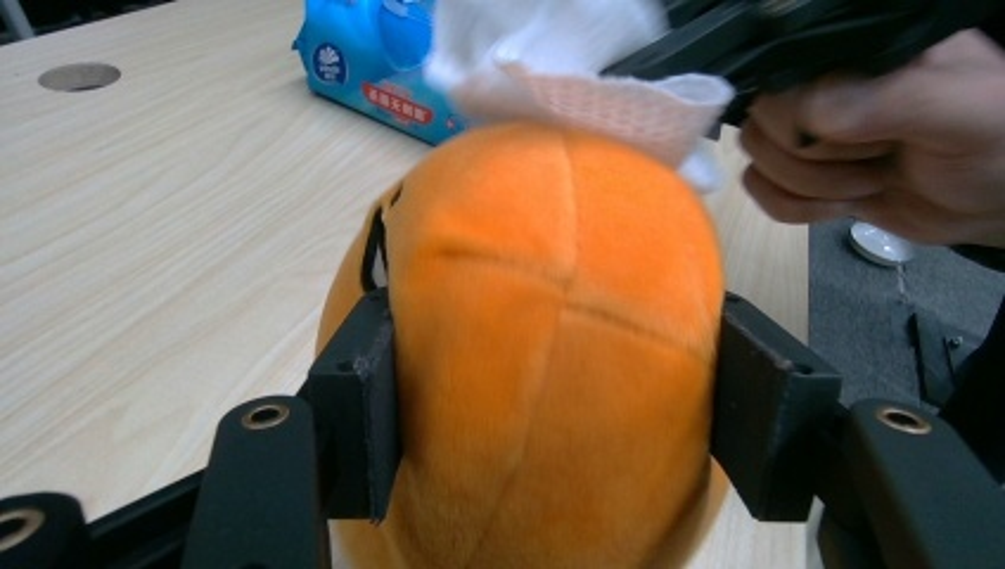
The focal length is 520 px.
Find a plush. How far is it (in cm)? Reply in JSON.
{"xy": [553, 247], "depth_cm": 7.7}
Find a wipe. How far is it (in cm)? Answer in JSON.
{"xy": [522, 55], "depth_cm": 10.6}
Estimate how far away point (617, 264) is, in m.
0.077
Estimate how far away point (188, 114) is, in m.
0.351
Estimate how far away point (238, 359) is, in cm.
21.9
